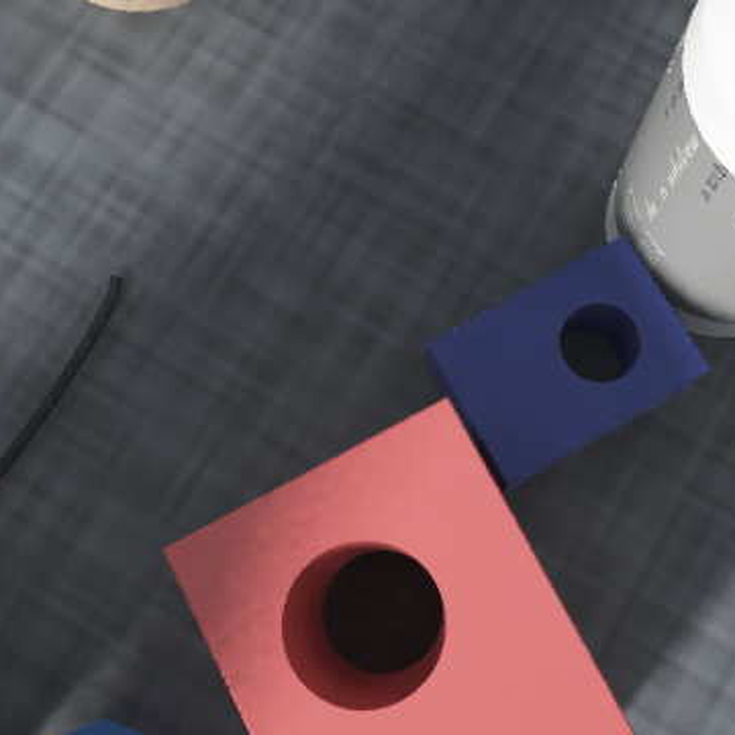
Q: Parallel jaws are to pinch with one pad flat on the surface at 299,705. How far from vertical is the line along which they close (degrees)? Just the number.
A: 0
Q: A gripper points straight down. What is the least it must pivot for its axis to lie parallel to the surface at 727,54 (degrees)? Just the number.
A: 34
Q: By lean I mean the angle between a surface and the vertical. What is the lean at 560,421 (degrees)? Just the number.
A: 90
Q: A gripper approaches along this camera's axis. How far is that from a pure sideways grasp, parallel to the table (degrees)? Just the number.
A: 77
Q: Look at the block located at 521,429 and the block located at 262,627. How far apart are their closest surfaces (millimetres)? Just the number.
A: 6
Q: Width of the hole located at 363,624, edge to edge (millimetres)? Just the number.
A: 33
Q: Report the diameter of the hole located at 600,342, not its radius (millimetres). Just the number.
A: 21
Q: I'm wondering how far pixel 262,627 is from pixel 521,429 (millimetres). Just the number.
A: 86
